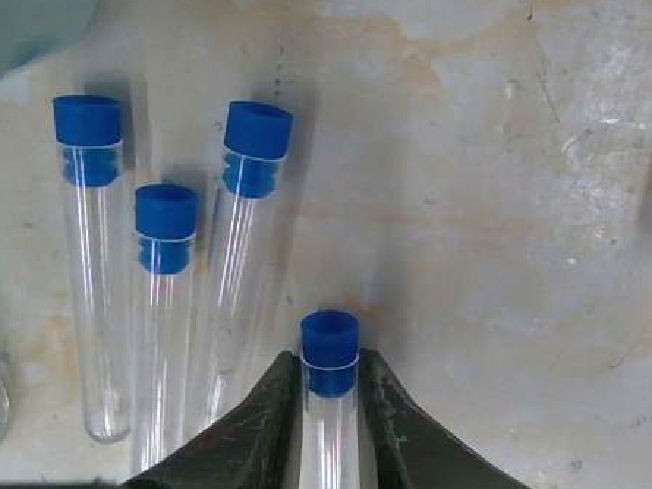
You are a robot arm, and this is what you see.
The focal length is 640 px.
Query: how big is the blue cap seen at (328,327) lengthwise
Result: 1.9 centimeters.
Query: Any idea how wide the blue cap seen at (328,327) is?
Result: 1.2 centimeters.
